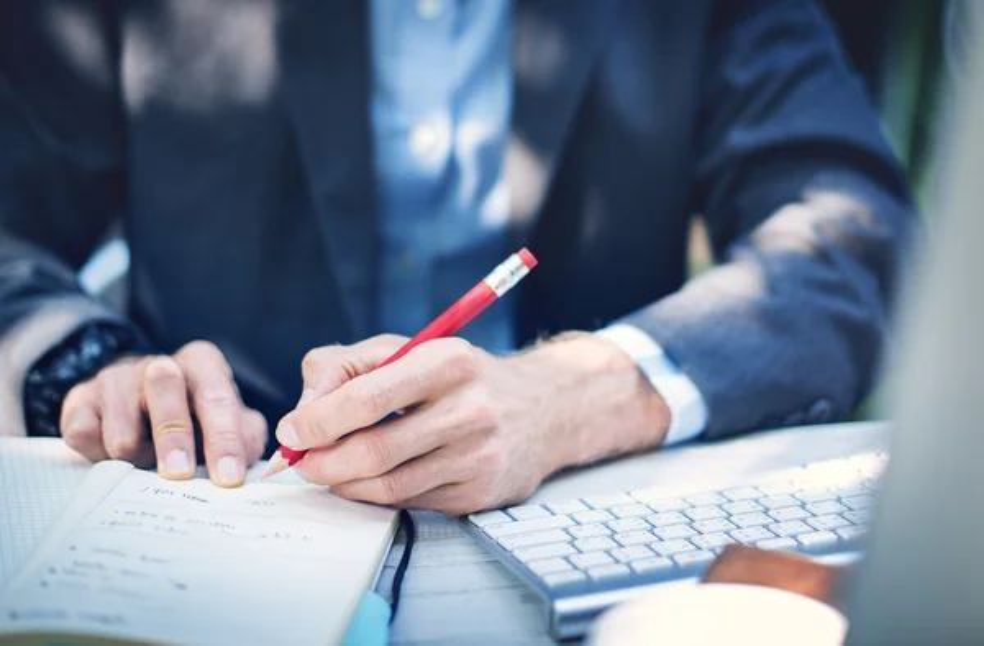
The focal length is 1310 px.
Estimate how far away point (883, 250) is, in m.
0.868
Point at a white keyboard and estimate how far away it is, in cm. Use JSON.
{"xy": [674, 533], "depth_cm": 57.1}
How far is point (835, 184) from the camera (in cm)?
90.0
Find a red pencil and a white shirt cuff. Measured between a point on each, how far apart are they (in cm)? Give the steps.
Red pencil: pixel (440, 328), depth ≈ 63.4 cm
White shirt cuff: pixel (663, 381), depth ≈ 73.3 cm
Difference in the image plane ≈ 12.4 cm
Depth difference = 73.3 - 63.4 = 9.9 cm
Total distance = sqrt(difference in the image plane^2 + depth difference^2) = sqrt(12.4^2 + 9.9^2) = 15.9 cm
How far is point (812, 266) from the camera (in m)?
0.826
